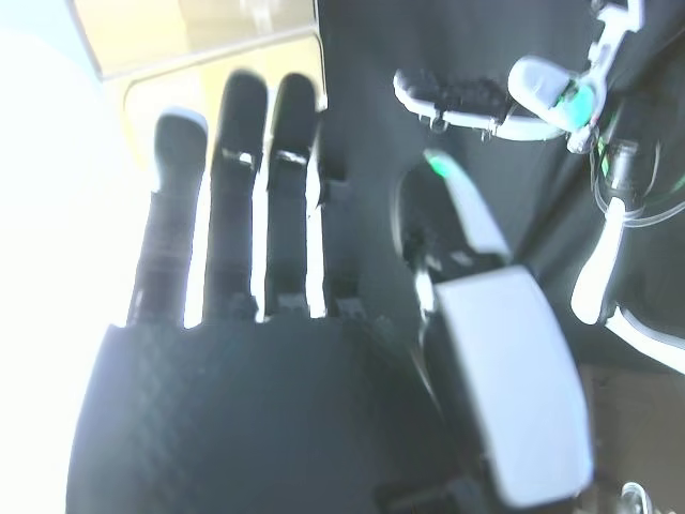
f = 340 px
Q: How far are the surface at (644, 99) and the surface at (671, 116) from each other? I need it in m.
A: 0.045
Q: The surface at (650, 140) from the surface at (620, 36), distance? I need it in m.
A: 0.124
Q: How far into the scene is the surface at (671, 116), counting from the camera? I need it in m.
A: 0.343
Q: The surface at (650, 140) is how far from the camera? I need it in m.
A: 0.353
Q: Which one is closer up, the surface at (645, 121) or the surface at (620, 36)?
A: surface at (620, 36)
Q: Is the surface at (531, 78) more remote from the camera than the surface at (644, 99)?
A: No
